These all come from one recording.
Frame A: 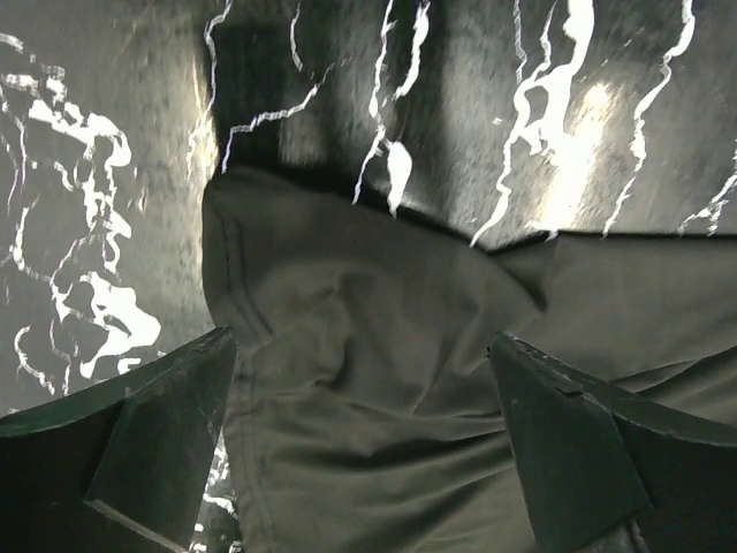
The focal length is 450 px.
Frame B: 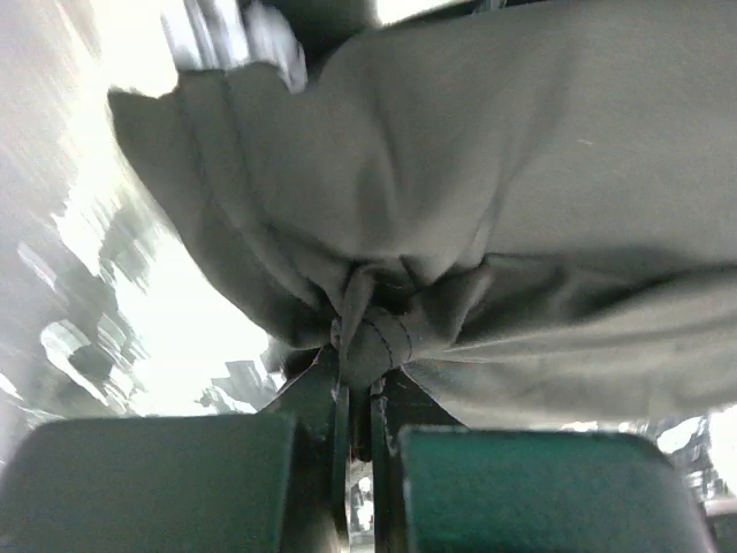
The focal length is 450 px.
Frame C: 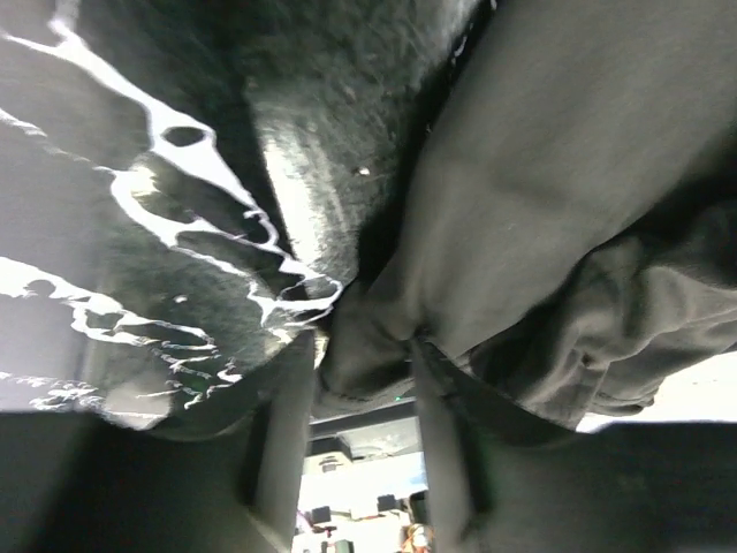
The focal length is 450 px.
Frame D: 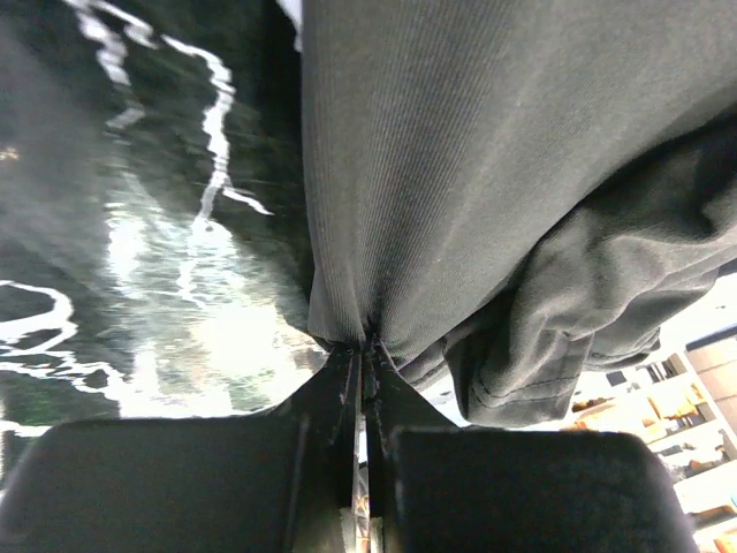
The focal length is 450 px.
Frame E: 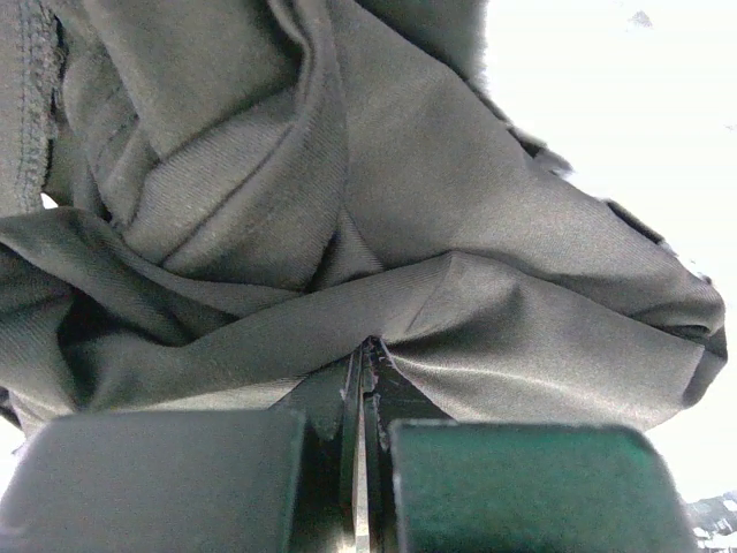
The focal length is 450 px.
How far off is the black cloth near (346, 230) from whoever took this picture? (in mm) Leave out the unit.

127

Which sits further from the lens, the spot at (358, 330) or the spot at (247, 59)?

spot at (358, 330)

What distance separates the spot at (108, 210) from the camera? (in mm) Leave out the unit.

125

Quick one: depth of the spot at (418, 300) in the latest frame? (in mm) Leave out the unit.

132

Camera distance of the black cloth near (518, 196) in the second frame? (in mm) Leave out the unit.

119

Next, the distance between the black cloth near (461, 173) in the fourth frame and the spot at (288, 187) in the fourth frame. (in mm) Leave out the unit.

30

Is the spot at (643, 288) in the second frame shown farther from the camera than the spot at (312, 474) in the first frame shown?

No

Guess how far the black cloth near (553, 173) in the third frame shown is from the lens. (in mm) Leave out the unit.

94

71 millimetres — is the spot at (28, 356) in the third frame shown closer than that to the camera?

No

